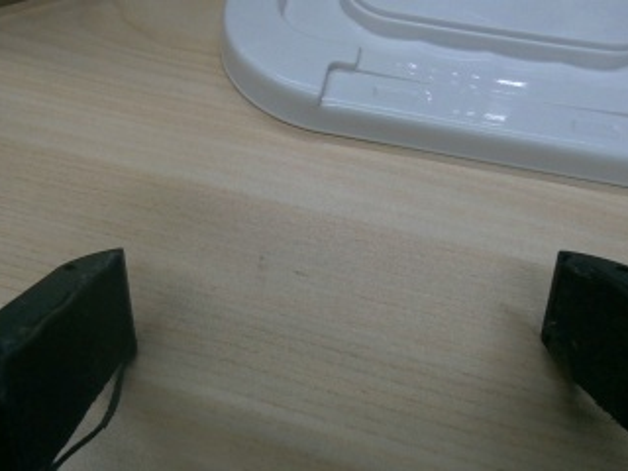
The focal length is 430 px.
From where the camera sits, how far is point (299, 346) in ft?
0.315

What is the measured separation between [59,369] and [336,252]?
0.065 meters

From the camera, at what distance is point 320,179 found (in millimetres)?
117

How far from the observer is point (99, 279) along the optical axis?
70 mm

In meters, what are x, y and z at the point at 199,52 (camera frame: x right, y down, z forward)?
(-0.038, -0.060, 0.138)

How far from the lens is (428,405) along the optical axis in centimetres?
9.2

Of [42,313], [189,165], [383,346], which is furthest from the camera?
[189,165]

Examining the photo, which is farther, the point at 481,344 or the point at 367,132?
the point at 367,132

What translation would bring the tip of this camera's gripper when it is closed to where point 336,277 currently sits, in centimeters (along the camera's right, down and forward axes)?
(0.1, 0.2, -0.9)

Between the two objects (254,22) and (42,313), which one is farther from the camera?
(254,22)

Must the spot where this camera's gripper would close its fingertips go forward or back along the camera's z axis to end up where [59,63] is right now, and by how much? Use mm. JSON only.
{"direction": "forward", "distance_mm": 21}

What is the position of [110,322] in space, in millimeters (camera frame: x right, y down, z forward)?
(-36, 15, 74)

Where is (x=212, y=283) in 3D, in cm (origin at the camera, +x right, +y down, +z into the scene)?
(-2.4, 1.2, 10.2)

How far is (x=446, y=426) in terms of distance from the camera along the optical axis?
0.090 metres

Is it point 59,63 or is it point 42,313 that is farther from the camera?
point 59,63

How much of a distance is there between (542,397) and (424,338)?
27mm

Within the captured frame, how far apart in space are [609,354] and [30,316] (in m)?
0.092

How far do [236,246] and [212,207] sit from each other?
0.013m

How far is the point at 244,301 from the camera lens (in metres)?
0.100

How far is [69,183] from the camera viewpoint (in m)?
0.113

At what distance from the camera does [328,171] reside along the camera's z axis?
0.387 ft

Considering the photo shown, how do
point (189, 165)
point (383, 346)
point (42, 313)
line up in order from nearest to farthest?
point (42, 313), point (383, 346), point (189, 165)

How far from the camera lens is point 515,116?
11.8cm

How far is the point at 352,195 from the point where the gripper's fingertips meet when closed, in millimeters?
20

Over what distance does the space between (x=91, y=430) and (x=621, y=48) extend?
172 mm

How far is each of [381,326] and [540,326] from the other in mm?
37

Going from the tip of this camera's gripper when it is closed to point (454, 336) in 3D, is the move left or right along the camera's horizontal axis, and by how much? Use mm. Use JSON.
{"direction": "right", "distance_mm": 27}
